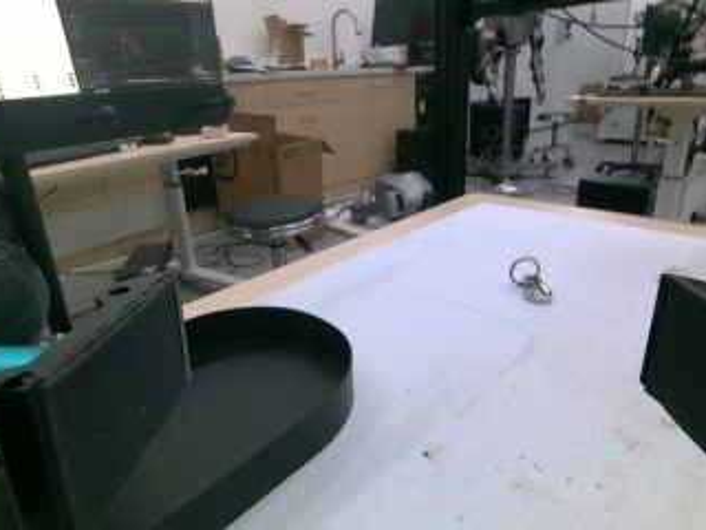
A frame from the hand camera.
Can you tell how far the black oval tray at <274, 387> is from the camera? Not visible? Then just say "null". approx. 0.33 meters
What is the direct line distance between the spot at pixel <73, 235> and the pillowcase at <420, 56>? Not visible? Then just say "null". null
